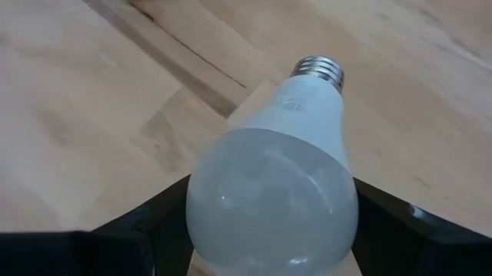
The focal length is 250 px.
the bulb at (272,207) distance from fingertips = 4 cm
